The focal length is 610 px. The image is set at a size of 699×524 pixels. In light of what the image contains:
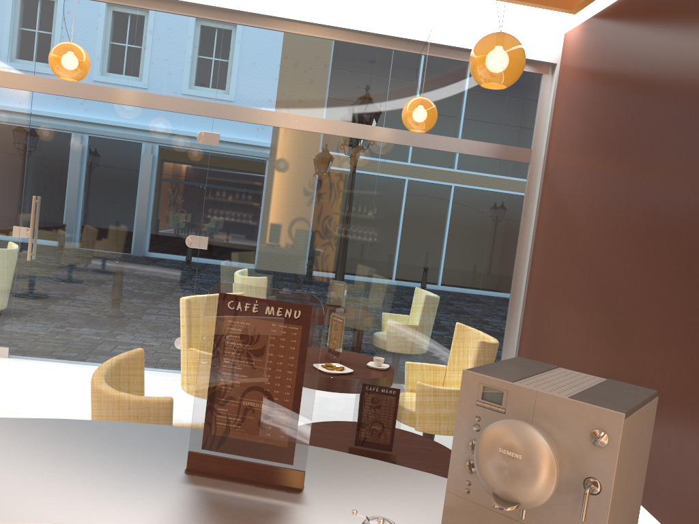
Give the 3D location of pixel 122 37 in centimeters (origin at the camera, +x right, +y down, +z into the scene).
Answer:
(-210, -209, 561)

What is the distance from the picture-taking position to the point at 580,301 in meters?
5.09

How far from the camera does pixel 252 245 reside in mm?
5906

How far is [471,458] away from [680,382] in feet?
10.4

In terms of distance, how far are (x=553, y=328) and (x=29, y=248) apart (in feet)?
16.0

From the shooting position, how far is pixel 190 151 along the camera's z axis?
18.9 feet

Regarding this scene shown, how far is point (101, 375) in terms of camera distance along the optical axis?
2.28 meters

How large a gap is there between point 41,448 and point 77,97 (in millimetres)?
5046

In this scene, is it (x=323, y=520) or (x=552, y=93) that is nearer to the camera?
(x=323, y=520)

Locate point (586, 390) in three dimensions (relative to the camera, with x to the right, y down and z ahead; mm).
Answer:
(400, 218, 1024)

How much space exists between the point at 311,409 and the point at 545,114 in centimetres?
559

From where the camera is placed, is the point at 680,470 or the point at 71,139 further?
the point at 71,139

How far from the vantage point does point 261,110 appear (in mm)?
5803

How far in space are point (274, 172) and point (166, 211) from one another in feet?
3.59

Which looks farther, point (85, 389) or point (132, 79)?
point (132, 79)

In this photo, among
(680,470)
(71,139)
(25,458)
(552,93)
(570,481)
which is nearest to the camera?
(570,481)

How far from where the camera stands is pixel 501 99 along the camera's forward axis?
608 cm

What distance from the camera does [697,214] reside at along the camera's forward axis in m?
3.69

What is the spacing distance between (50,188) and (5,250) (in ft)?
2.34

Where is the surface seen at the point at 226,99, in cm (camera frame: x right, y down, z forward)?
(-117, -155, 577)

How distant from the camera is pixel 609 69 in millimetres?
5060

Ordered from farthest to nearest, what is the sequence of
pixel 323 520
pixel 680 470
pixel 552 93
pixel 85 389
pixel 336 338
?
pixel 552 93 > pixel 85 389 > pixel 336 338 > pixel 680 470 > pixel 323 520

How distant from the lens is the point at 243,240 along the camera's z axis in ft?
19.3
